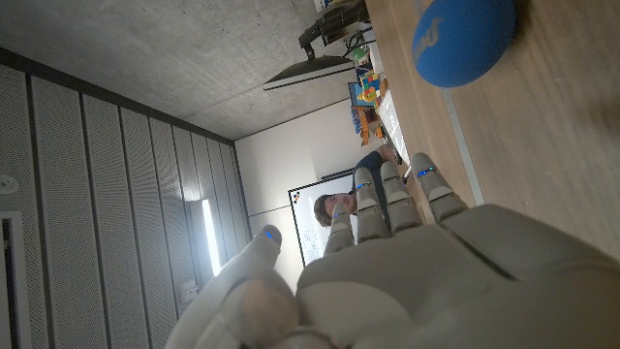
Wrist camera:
What's the camera depth reading for the point at 168,311? Tell me briefly.
142.2 cm from the camera.
I'd like the distance from the camera to the ball located at 463,39. Tell me briefly.
Estimated at 12.2 cm.
Which is farther away in this picture, the point at 553,199 or the point at 81,196? Answer in a sentence.
It's the point at 81,196.
Tell me which of the point at 73,243 and the point at 456,150 sits nearer to the lens. Answer in a sentence.
The point at 456,150 is nearer the lens.
